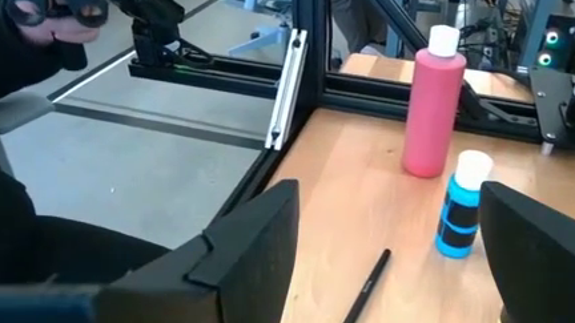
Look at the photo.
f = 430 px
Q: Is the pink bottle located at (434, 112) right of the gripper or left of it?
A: To grasp the pink bottle located at (434, 112), the jaws have to slide right.
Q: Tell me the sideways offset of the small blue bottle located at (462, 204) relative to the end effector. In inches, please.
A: The off-center distance of the small blue bottle located at (462, 204) from the gripper centerline is 3.1 inches to the right.
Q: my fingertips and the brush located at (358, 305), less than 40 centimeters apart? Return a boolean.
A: True
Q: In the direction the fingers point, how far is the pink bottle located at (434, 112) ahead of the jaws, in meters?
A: Moving straight along its axis, the tool tip reaches the level of the pink bottle located at (434, 112) after 0.314 meters.
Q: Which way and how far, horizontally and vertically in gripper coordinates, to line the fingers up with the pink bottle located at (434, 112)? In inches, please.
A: To center the pink bottle located at (434, 112) on the tool axis, the gripper moves 2.7 inches to the right and 3.3 inches down.
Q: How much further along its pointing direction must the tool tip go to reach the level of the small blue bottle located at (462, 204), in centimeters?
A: The approach depth from the fingertips to the small blue bottle located at (462, 204) is about 21.1 centimeters.
